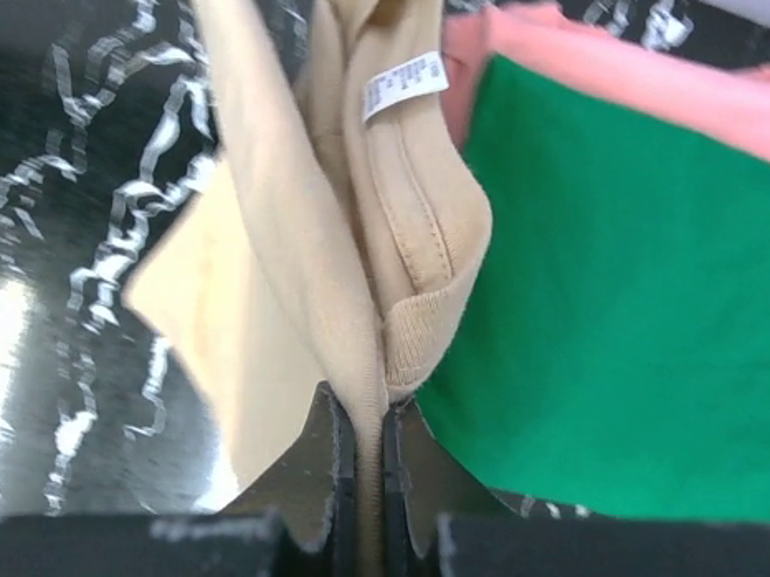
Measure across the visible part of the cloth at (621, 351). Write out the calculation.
True span ≈ 18.5 cm
Edges: (573, 501), (692, 133)
Span in the image = √((692 − 573)² + (501 − 133)²) = 387 px
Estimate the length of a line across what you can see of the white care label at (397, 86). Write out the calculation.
True span ≈ 2.0 cm
Edges: (363, 100), (443, 68)
Span in the image = √((443 − 363)² + (100 − 68)²) = 86 px
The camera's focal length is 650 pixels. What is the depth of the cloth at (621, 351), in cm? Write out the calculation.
Distance from the camera = focal length × true span / span in the image = 650 × 18.5 / 387 = 31.1 cm
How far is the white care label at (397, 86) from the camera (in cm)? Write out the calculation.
Distance from the camera = focal length × true span / span in the image = 650 × 2.0 / 86 = 15.1 cm
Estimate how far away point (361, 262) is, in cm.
14.3
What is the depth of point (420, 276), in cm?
13.7
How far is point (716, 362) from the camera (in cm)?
31.4
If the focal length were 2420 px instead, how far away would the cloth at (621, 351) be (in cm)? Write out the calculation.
Distance from the camera = focal length × true span / span in the image = 2420 × 18.5 / 387 = 115.7 cm
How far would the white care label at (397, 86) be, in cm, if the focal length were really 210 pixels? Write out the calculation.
Distance from the camera = focal length × true span / span in the image = 210 × 2.0 / 86 = 4.9 cm
